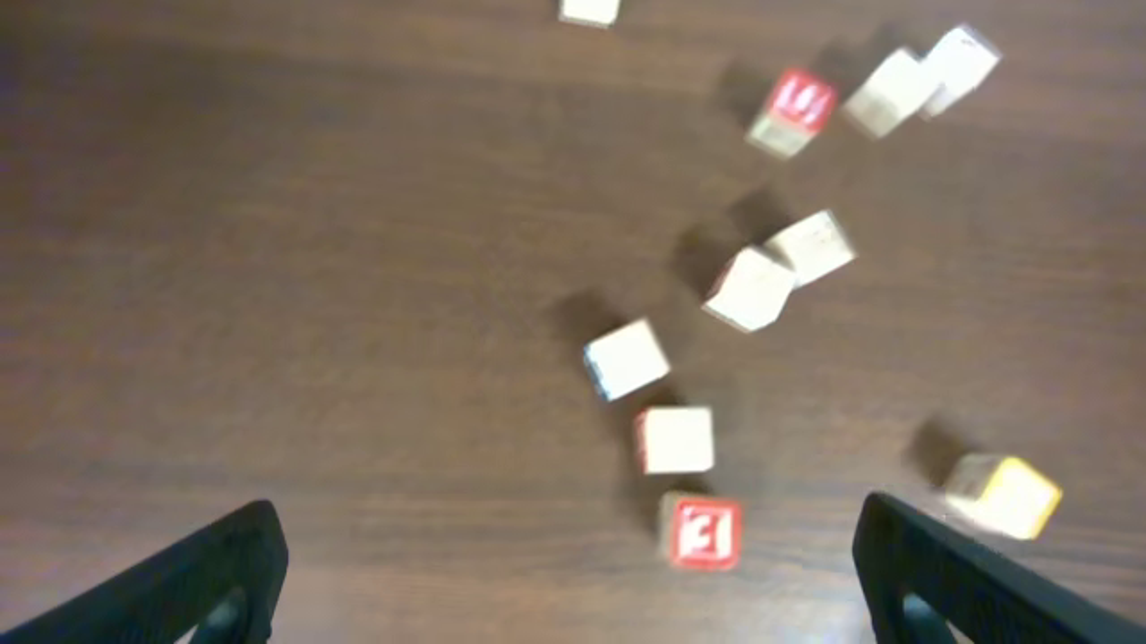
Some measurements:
### Estimate the distance from the camera to the blocks at (x=677, y=439).
11.2 in

### I'd like to know the width of the blocks at (x=677, y=439).
1.5 in

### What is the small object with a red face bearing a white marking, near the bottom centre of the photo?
A small block.

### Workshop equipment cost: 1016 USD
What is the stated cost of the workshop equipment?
1016 USD

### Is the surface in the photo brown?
Yes, it is brown.

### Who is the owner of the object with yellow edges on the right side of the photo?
The owner of that object cannot be determined from the photo.

